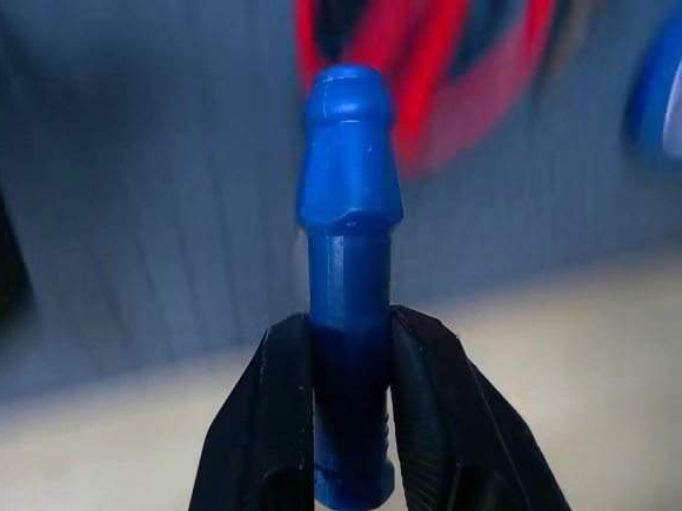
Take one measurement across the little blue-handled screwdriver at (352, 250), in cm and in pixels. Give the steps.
Physical size ~ 9.2 cm
Endpoints: (341, 67), (369, 509)
Size in pixels = sqrt((369 - 341)**2 + (509 - 67)**2) = 443 px
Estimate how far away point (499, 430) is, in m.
0.065
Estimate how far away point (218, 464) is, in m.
0.062
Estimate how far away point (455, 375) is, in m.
0.072
